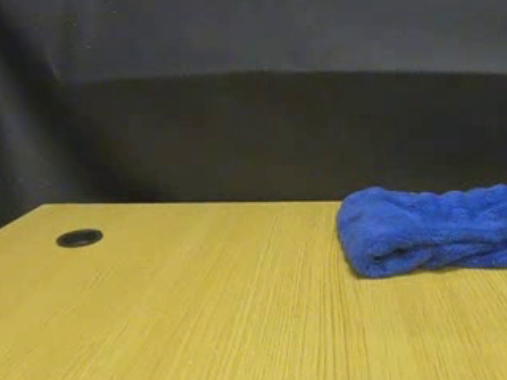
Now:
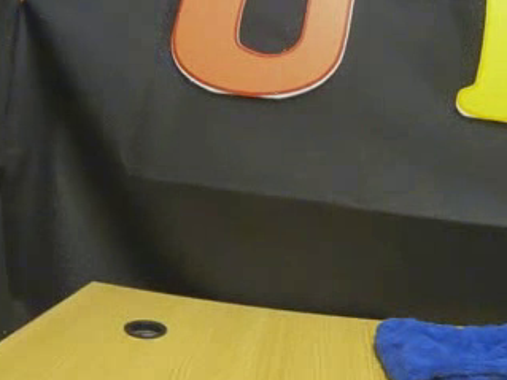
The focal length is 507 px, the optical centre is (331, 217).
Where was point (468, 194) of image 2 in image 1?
[429, 47]
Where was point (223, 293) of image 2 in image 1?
[178, 195]
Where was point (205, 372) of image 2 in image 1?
[136, 273]
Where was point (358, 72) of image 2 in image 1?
out of view
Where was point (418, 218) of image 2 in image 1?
[376, 80]
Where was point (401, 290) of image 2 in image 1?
[371, 165]
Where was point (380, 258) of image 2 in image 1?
[340, 130]
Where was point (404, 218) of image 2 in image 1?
[359, 82]
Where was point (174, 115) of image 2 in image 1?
[98, 15]
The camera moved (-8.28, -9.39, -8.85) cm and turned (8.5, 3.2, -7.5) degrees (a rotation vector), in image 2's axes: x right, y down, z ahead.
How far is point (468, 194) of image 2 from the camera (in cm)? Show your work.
Same point in image 1: (429, 47)
Lens distortion: too large to triangulate
Depth: about 69.7 cm
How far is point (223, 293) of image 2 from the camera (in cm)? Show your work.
Same point in image 1: (178, 195)
Lens distortion: too large to triangulate
Depth: about 73.3 cm
